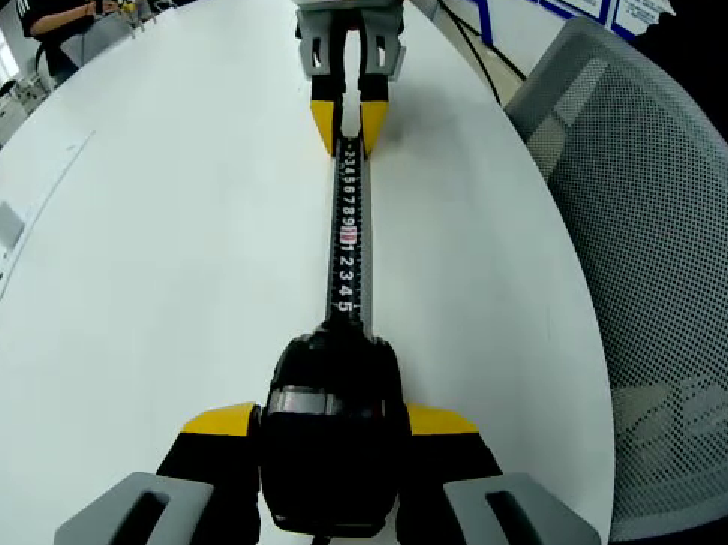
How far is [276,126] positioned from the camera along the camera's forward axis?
0.944 feet

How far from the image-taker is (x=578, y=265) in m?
0.209

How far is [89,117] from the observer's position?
1.164ft

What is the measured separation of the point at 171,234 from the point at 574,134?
14.97 inches

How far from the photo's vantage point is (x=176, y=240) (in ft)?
0.709

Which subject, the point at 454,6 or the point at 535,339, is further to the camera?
the point at 454,6

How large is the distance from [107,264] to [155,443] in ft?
0.518

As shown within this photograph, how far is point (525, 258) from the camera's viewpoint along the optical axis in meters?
0.213

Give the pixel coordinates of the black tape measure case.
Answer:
[330, 421]

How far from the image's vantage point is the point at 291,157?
0.261 m

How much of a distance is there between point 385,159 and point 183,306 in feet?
0.652

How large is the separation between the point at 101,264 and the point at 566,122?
46.0cm

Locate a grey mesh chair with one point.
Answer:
(677, 273)

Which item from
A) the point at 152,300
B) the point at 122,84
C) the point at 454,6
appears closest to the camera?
the point at 152,300

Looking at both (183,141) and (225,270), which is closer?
(225,270)

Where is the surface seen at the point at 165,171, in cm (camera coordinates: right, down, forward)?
(-19.6, -10.0, 25.9)

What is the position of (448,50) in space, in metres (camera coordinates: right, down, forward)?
(0.141, -0.347, 0.398)

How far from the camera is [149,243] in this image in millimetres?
215

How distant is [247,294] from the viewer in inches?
7.69
